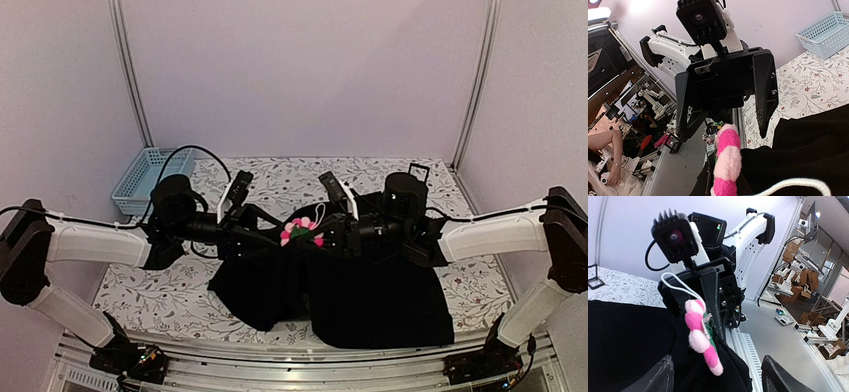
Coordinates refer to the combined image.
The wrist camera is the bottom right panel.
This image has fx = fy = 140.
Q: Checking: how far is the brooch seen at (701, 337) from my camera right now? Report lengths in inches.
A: approx. 3.7 inches
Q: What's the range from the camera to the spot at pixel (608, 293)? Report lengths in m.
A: approx. 0.436 metres
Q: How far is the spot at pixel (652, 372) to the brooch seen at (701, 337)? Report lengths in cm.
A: approx. 4.2 centimetres
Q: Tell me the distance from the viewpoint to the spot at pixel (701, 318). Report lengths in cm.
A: approx. 10.5 centimetres
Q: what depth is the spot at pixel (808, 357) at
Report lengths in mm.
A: approx. 503 millimetres
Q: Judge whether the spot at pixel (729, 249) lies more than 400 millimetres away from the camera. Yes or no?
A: no
